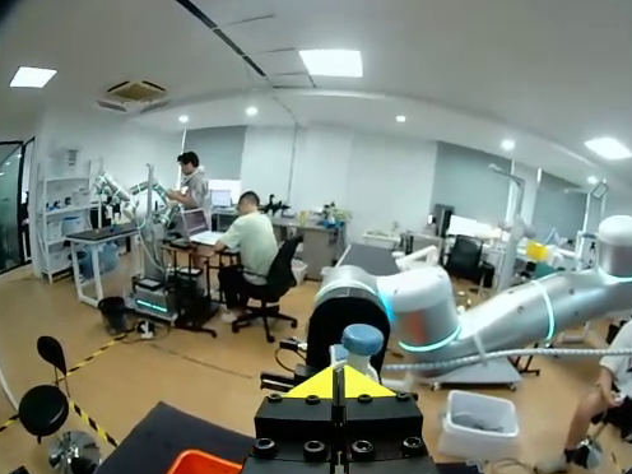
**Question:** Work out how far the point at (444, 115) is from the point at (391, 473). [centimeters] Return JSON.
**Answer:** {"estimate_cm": 388.8}

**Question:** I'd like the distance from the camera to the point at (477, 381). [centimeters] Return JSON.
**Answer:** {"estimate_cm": 145.3}

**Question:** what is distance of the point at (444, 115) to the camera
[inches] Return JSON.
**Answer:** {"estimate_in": 122.1}

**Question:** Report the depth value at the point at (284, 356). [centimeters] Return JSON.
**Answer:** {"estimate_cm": 191.4}

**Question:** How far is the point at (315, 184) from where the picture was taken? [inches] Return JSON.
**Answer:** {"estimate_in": 193.5}

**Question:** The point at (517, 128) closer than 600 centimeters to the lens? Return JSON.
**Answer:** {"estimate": true}

